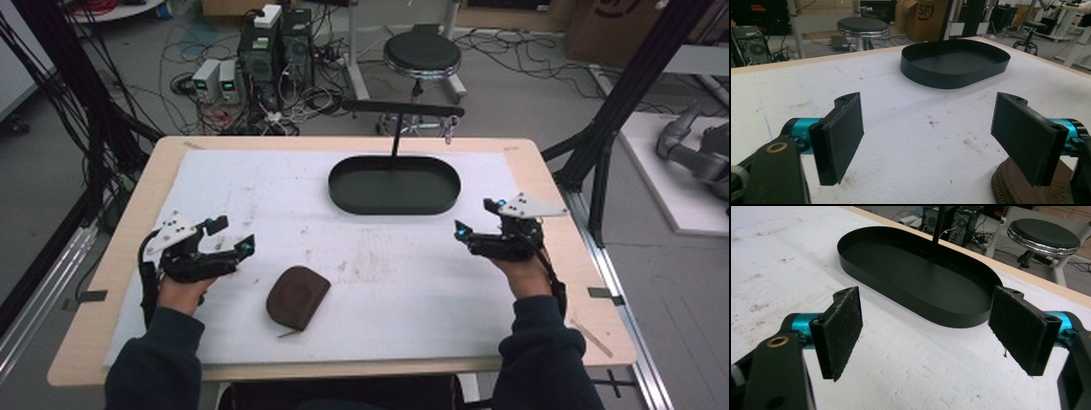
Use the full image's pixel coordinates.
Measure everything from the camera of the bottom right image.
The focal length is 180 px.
- What is the direct line distance between the surface at x=859, y=220 and the tray at x=914, y=273? No need to be exact. Say it as you would aloud.
- Two hundred fifty-two millimetres.
- For this photo, is the surface at x=859, y=220 or the tray at x=914, y=273 closer to the camera?
- The tray at x=914, y=273.
- From the viewpoint of this shot, is the surface at x=944, y=382 under 80 millimetres away?
- No.
- The surface at x=862, y=241 and the surface at x=811, y=356: which of them is farther from the lens?
- The surface at x=862, y=241.
